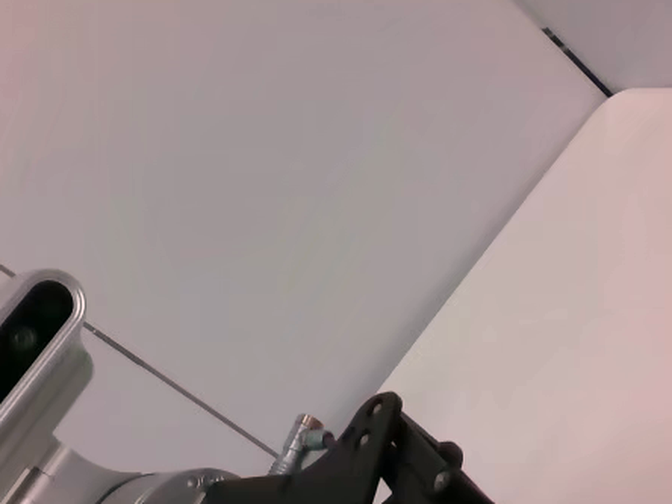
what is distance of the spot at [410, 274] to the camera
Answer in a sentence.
The spot at [410, 274] is at a depth of 75.3 cm.

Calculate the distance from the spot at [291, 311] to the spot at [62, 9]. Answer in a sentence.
Taking depth into account, the spot at [291, 311] and the spot at [62, 9] are 28.0 cm apart.

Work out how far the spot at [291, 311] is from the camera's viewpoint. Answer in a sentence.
The spot at [291, 311] sits 72.7 cm from the camera.

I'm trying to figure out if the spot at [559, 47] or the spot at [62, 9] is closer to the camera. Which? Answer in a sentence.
Comparing the spot at [559, 47] with the spot at [62, 9], the nearer to the camera is the spot at [62, 9].

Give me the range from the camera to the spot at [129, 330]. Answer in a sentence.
The z-distance from the camera to the spot at [129, 330] is 68.8 cm.

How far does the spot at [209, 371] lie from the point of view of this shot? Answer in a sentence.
The photo places the spot at [209, 371] at a depth of 71.5 cm.

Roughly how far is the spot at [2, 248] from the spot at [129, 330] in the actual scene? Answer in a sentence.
The spot at [2, 248] and the spot at [129, 330] sit about 11.1 cm from each other.

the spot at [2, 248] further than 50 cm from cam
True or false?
True.

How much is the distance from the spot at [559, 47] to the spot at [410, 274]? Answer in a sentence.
Taking depth into account, the spot at [559, 47] and the spot at [410, 274] are 21.9 cm apart.

